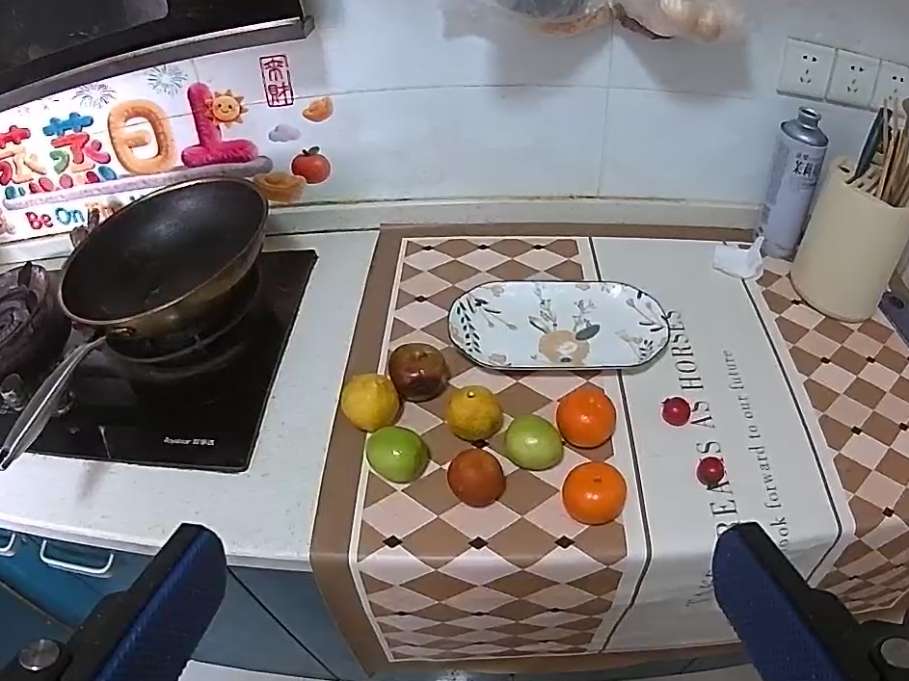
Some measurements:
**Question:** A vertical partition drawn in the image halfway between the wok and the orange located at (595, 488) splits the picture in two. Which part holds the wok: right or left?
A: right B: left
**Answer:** B

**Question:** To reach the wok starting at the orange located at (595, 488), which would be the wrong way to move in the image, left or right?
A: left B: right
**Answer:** B

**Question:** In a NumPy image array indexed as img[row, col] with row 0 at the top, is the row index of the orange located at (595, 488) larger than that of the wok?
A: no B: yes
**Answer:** B

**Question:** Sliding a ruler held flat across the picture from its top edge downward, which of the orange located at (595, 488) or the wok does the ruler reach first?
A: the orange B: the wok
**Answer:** B

